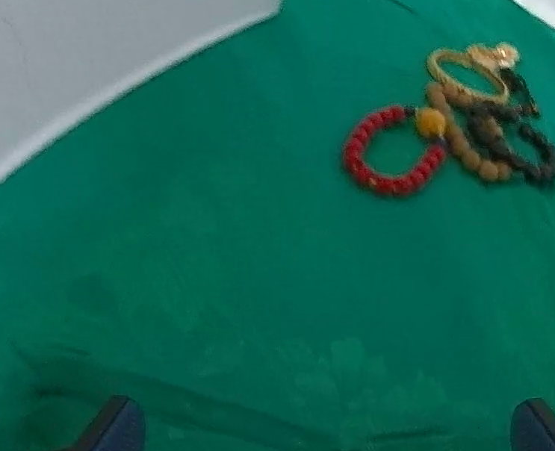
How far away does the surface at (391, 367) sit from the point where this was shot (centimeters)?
approx. 15.9 centimetres
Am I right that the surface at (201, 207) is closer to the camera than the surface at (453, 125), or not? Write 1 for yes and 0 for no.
1
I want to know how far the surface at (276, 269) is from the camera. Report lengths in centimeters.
approx. 17.9 centimetres
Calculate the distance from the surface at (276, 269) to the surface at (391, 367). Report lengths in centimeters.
approx. 5.8 centimetres
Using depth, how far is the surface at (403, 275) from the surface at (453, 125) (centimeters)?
approx. 12.2 centimetres
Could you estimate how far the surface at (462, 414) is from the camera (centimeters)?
approx. 15.0 centimetres
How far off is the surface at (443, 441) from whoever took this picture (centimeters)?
approx. 14.2 centimetres
